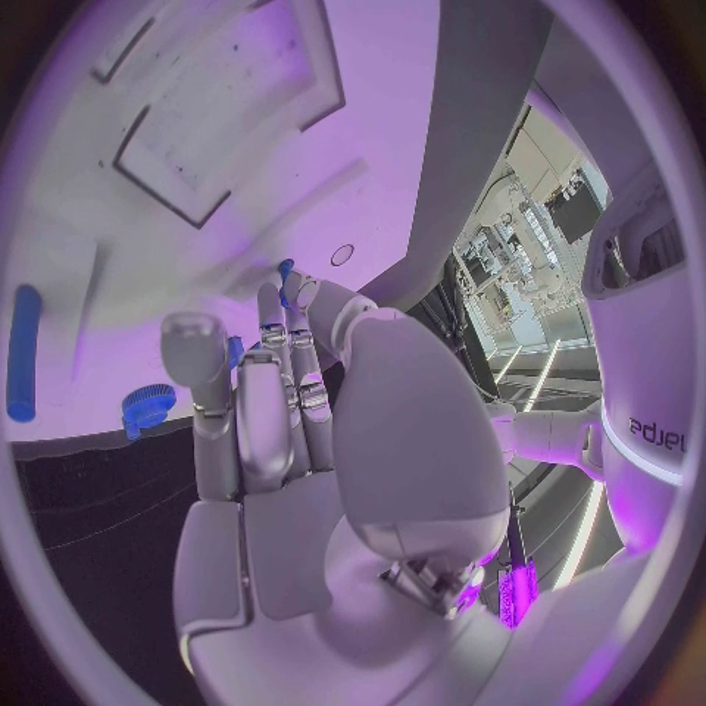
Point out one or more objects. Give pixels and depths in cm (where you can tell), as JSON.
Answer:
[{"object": "gear", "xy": [149, 406]}, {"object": "board", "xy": [221, 149]}, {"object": "blue bar", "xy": [24, 352]}, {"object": "small blue peg", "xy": [283, 272], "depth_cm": 12.5}]

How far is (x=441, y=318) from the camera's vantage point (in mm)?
663

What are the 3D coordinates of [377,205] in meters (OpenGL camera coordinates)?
(0.024, 0.091, -0.137)

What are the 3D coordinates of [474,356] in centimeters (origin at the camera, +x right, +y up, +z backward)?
(92.7, -2.5, -125.9)

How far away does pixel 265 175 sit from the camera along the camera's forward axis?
0.07 meters

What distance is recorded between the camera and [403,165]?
11.3 centimetres

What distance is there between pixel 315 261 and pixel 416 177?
0.10 metres

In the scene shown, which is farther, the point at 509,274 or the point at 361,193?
the point at 509,274

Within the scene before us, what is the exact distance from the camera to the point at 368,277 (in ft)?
0.80

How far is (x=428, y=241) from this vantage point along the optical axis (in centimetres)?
25.9

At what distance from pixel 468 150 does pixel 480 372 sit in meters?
1.43

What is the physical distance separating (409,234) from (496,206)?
2.37 metres

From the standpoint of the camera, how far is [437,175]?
5.51 inches

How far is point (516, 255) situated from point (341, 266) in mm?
3466

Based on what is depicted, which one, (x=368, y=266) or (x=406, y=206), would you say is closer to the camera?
(x=406, y=206)

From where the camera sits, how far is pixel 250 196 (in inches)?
3.02

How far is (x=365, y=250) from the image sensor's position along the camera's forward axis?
0.606 feet

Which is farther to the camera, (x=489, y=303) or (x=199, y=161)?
(x=489, y=303)
